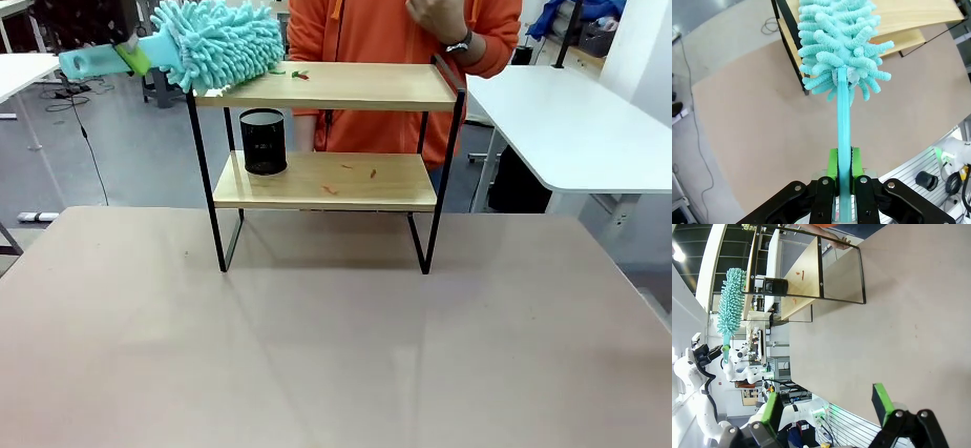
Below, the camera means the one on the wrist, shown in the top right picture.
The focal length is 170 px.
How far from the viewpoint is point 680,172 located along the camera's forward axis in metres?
1.063

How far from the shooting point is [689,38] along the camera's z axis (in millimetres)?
760

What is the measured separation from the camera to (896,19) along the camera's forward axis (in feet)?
0.754

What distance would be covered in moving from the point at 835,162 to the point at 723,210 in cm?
150.0

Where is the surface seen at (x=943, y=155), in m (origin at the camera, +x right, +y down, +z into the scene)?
(0.651, 0.219, 0.728)

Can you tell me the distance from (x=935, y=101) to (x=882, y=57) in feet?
0.978

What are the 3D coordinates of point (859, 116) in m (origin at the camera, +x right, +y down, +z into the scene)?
(0.130, 0.007, 0.570)

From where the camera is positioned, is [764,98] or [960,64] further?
[960,64]

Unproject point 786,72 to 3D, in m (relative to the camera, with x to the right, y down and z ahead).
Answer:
(-0.118, -0.142, 0.549)

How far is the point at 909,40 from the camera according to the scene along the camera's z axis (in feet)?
1.381

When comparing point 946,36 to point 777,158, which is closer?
point 777,158

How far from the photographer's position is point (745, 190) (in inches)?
20.85

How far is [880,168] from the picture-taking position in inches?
22.61

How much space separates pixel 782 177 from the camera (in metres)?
0.543

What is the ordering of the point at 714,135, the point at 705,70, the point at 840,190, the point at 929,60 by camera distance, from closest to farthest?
the point at 840,190
the point at 714,135
the point at 929,60
the point at 705,70

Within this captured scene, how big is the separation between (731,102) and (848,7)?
0.522 m

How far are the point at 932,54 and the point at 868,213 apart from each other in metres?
0.773

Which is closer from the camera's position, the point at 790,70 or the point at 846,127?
the point at 846,127

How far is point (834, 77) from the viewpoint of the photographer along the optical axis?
5.41 inches

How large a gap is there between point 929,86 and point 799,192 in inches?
27.70

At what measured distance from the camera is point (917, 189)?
0.736 meters

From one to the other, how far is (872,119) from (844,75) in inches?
18.61

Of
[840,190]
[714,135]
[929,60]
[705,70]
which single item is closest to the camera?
[840,190]
